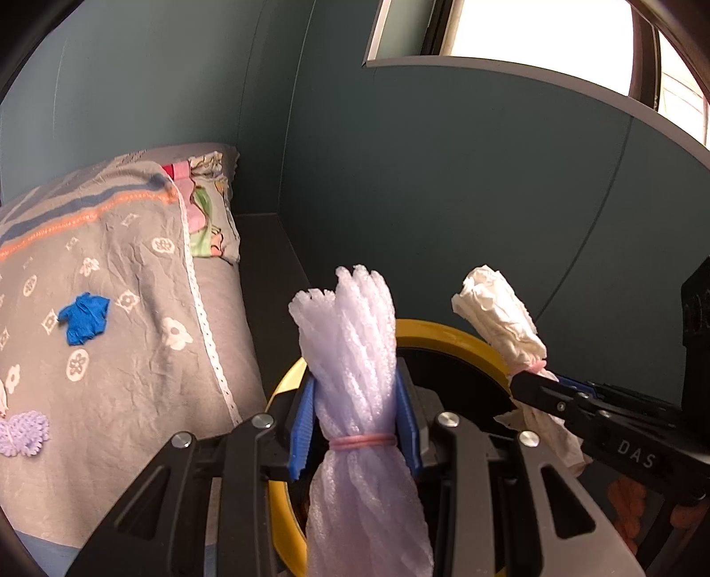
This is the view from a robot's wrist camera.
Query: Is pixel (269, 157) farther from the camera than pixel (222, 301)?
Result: Yes.
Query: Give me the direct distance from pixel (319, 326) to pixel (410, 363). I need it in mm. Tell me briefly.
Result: distance from pixel (319, 326) to pixel (410, 363) is roughly 184 millimeters
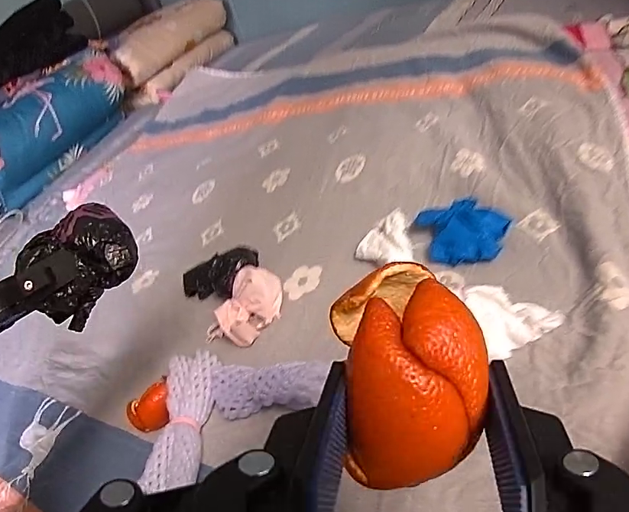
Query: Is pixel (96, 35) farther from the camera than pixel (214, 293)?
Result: Yes.
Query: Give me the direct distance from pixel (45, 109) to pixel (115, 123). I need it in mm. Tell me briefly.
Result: distance from pixel (45, 109) to pixel (115, 123) is roughly 358 millimeters
